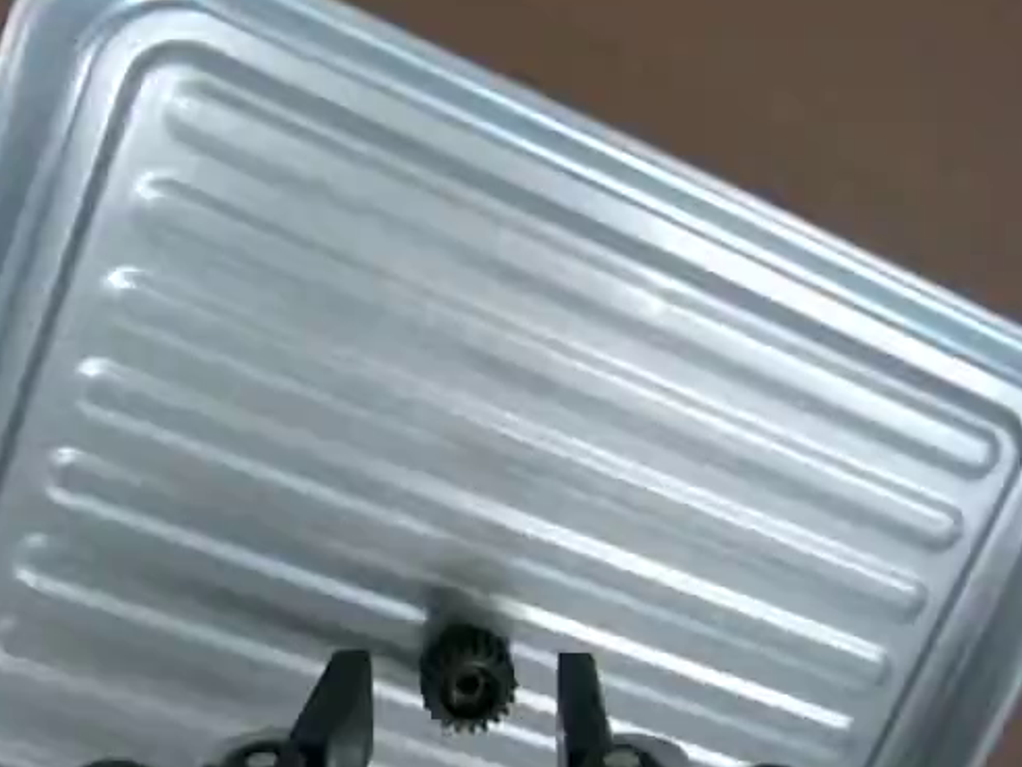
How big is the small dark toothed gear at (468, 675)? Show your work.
Real span ~ 2.2 cm
Opposite edges: (468, 627), (468, 730)
Span in pixels = 730 - 627 = 103 px
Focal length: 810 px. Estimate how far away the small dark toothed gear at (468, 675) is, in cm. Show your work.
Depth = focal length * real span / span in pixels = 810 * 2.2 / 103 = 17.3 cm
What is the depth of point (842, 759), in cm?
20.5
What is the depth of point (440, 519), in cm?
18.0
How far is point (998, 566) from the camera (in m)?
0.200
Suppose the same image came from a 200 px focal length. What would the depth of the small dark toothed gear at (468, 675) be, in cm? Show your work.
Depth = focal length * real span / span in pixels = 200 * 2.2 / 103 = 4.3 cm
